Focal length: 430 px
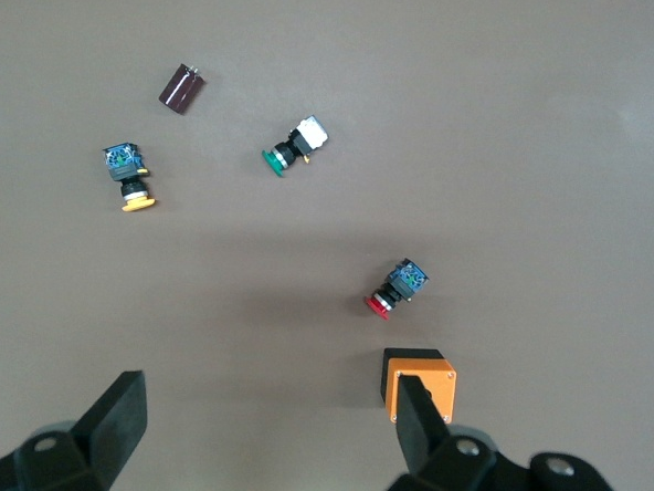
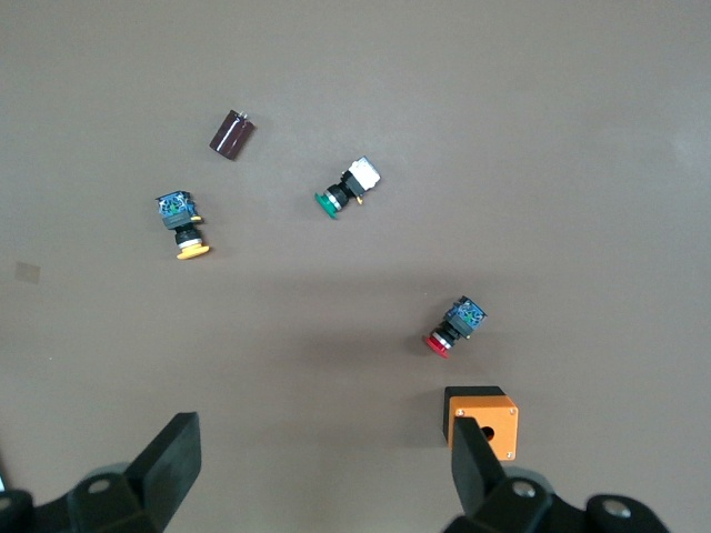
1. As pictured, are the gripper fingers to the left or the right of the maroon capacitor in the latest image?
Right.
